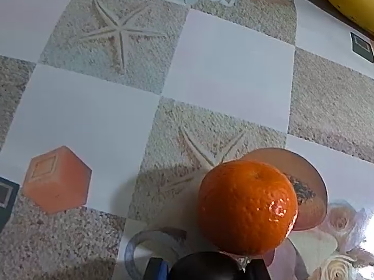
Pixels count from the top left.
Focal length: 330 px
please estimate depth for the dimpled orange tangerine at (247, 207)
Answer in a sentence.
Looking through the camera, the dimpled orange tangerine at (247, 207) is about 0.118 m away.
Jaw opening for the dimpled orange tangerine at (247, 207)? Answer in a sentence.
The estimated width of the dimpled orange tangerine at (247, 207) is 0.038 m.
